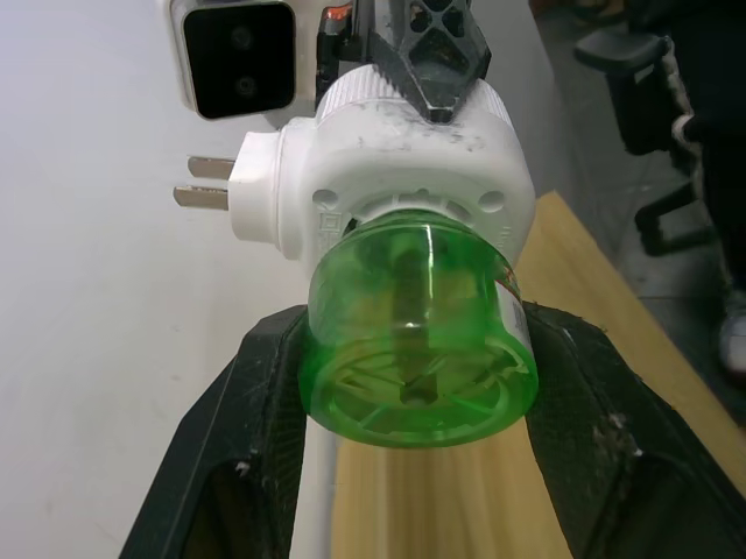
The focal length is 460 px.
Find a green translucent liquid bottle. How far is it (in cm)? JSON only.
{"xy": [413, 344], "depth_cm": 7.3}
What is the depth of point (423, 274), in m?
0.078
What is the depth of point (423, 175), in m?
0.091
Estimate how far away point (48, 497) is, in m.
0.239
